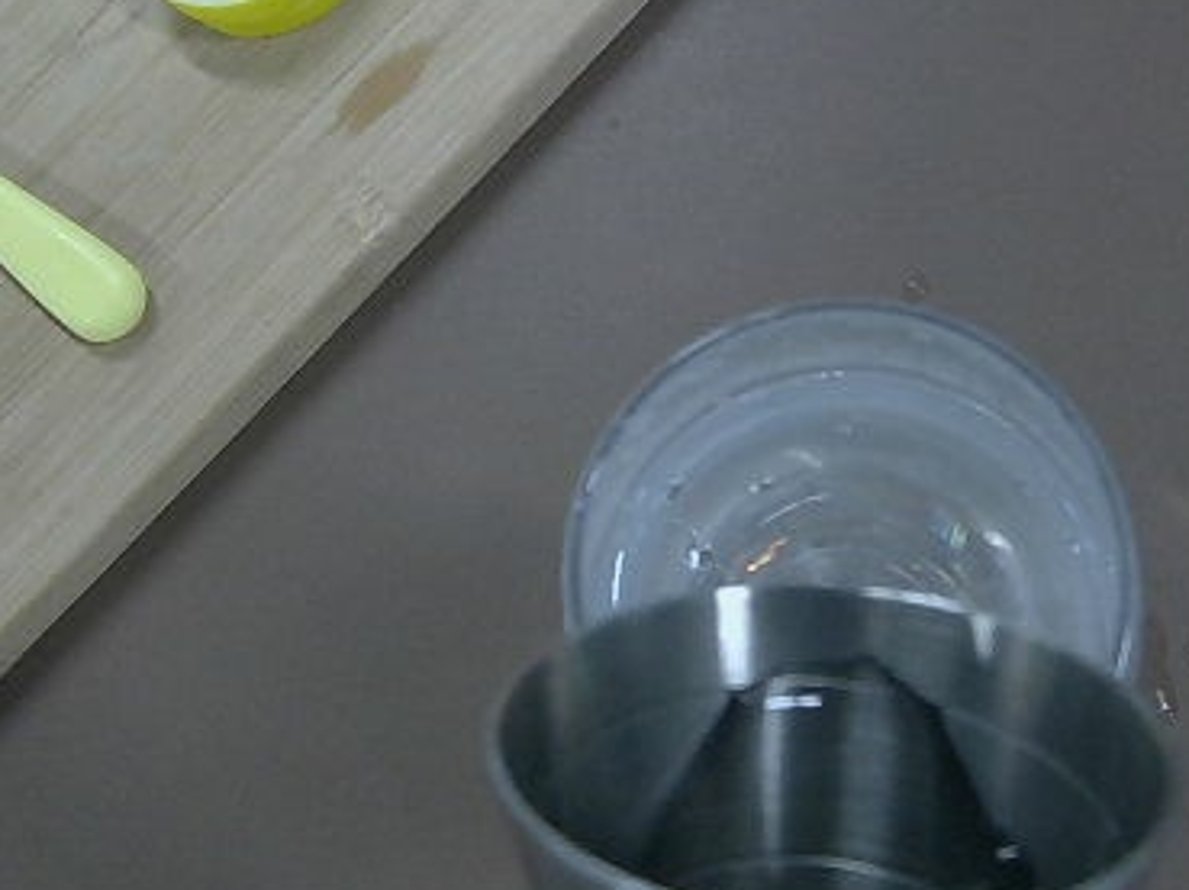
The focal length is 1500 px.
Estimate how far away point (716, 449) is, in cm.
18.0
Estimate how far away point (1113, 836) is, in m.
0.156
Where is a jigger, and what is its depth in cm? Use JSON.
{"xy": [836, 827], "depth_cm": 17.5}
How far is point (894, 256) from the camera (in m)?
0.378
